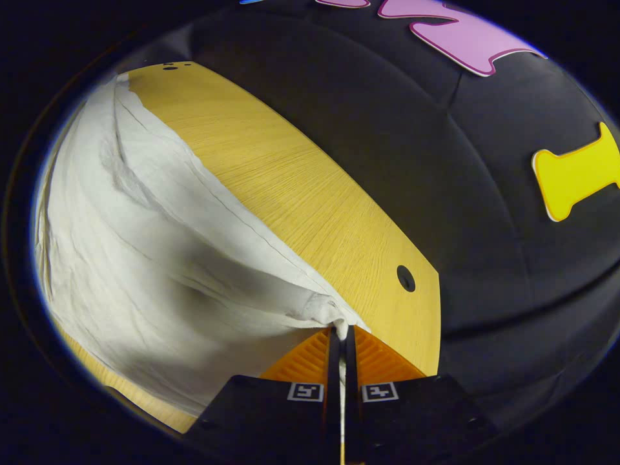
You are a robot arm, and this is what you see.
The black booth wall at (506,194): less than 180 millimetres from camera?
nope
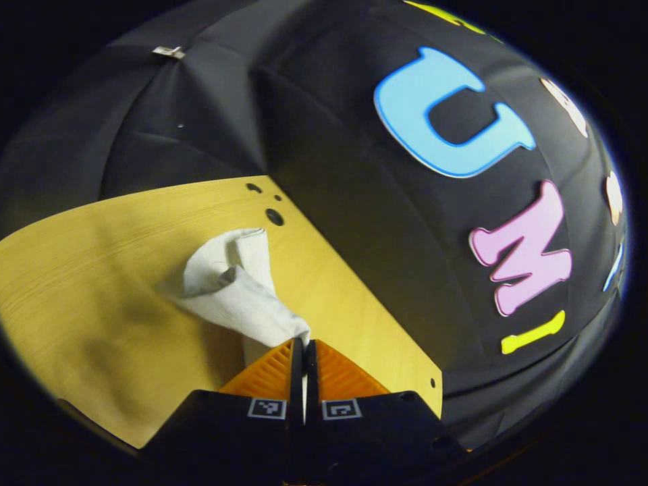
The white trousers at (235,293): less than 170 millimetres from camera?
yep
